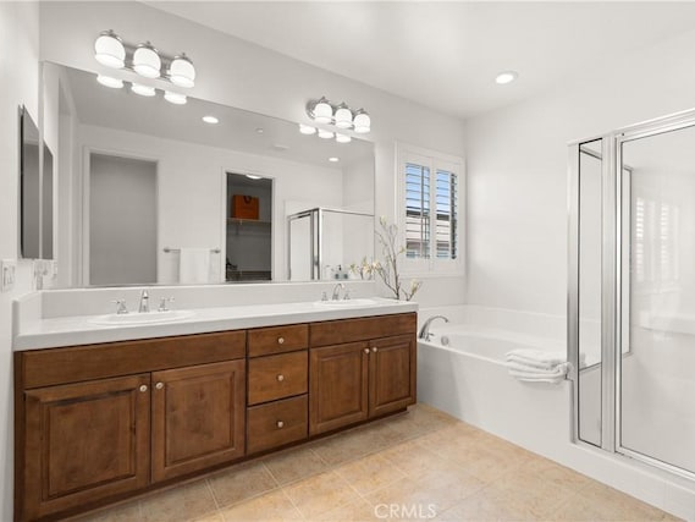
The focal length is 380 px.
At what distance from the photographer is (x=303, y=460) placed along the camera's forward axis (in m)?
2.18

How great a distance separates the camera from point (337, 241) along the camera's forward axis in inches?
120

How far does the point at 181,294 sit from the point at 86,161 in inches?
35.5

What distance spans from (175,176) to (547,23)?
2.53 meters

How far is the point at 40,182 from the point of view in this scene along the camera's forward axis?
1801 millimetres

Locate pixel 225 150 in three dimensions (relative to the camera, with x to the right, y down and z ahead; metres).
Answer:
(-0.81, -0.74, 2.55)

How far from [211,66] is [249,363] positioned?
190cm

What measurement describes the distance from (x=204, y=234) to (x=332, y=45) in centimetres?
157

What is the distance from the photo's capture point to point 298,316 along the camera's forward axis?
2.19m

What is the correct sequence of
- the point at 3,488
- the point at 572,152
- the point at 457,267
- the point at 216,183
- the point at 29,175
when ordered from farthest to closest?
the point at 457,267, the point at 216,183, the point at 572,152, the point at 29,175, the point at 3,488

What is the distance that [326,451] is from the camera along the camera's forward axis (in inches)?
89.7

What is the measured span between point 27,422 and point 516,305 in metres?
3.40

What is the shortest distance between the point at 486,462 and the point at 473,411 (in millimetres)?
500

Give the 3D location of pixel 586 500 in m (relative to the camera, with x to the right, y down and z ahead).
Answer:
(1.15, 1.15, 1.77)

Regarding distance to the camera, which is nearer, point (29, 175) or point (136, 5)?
point (29, 175)

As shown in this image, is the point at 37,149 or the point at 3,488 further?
the point at 37,149

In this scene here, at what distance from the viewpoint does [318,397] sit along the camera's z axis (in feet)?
7.44

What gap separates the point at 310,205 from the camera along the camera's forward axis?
9.48 feet

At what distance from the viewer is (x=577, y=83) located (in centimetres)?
296

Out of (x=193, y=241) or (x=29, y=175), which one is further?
(x=193, y=241)

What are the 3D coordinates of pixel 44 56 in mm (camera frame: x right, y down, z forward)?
(-1576, -1064, 2025)

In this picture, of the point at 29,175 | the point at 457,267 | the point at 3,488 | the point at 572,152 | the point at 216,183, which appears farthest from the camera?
the point at 457,267

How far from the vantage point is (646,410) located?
1.89m
